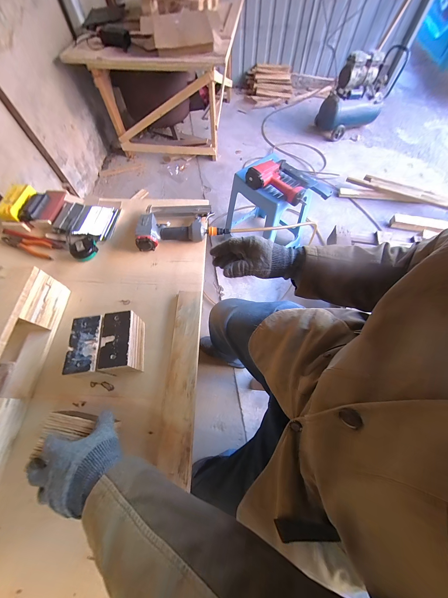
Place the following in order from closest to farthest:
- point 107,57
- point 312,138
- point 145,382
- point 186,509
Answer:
point 186,509, point 145,382, point 107,57, point 312,138

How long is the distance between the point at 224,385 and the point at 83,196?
1562 mm

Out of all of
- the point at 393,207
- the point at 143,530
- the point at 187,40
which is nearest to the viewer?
the point at 143,530

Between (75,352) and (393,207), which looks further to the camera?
(393,207)

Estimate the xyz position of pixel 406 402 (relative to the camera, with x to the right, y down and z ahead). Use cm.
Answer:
(15.6, 8.8, 18.0)

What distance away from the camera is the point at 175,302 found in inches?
22.62

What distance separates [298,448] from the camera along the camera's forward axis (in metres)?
0.368

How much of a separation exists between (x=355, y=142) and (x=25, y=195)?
230.8 cm

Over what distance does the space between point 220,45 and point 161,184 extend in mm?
854

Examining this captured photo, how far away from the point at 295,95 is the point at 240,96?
50.8 cm

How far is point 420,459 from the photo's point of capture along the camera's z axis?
0.153 m

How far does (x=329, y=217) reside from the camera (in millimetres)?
1463

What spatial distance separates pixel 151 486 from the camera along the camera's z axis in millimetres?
268

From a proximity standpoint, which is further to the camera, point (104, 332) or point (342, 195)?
point (342, 195)

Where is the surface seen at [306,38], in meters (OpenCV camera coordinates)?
(0.604, -1.900, 1.546)

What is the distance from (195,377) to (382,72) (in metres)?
2.458

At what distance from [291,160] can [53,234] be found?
5.402 ft

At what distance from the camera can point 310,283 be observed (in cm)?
40.8

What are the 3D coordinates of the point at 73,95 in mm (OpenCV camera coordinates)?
(-982, -1327, 1379)

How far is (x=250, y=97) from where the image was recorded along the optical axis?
191.6 centimetres

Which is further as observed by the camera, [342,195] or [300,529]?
[342,195]

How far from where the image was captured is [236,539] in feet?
0.766

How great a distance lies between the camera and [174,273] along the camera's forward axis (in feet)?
2.020
